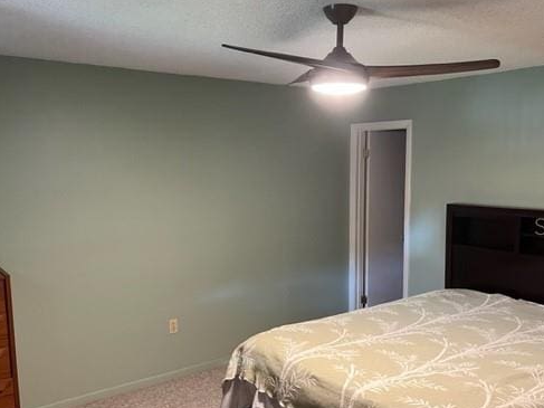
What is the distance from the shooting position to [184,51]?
3.00m

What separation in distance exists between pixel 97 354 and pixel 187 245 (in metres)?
0.99

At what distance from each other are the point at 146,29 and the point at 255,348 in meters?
1.68

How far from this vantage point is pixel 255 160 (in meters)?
4.22

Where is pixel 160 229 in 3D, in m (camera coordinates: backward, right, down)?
(-3.76, -0.81, 0.19)

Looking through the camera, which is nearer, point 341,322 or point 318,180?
point 341,322

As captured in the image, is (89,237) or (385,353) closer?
(385,353)

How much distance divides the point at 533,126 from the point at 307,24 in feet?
6.67

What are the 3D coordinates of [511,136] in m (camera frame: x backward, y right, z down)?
(-3.67, 1.71, -0.48)

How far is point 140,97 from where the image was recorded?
3607 millimetres

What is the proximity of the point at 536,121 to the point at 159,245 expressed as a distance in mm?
2788

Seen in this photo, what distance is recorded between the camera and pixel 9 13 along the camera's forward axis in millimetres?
2239

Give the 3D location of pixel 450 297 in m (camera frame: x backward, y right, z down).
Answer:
(-3.57, 1.25, 0.66)

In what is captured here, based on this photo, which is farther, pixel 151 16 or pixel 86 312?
pixel 86 312

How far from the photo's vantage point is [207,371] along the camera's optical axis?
4021 mm

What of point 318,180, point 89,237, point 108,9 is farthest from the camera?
point 318,180

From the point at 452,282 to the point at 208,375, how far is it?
2039 mm

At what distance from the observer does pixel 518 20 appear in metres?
2.32

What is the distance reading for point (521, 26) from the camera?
2422mm

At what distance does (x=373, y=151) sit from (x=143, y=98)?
218cm

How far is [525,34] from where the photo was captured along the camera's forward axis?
2.57 metres

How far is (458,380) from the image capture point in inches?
85.1

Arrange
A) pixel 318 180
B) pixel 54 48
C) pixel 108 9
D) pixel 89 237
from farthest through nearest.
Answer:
pixel 318 180
pixel 89 237
pixel 54 48
pixel 108 9
